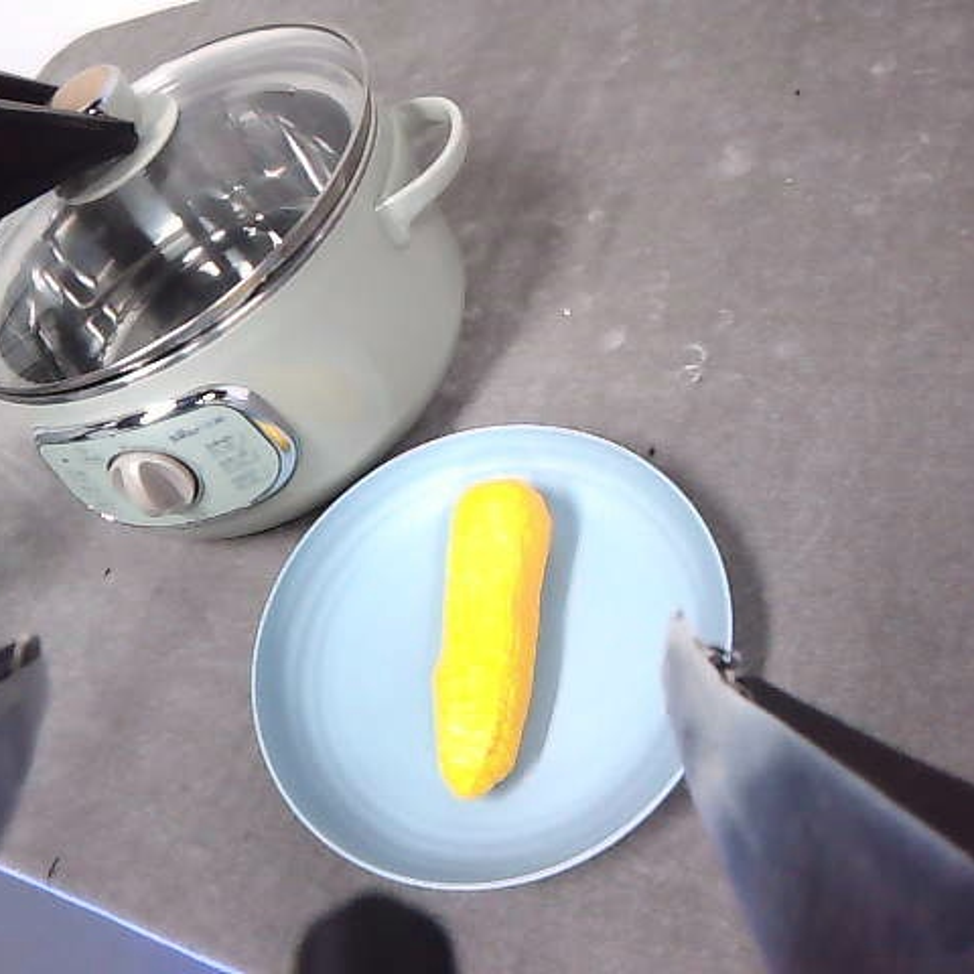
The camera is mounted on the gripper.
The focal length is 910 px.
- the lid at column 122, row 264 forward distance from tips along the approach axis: 42.0 cm
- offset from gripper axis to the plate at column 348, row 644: 0.5 cm to the left, 14.3 cm down
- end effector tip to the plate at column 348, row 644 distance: 28.0 cm
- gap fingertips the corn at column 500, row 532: 24.1 cm
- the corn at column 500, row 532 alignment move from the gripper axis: 5.7 cm to the right, 7.9 cm down
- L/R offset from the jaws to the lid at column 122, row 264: 13.6 cm to the left
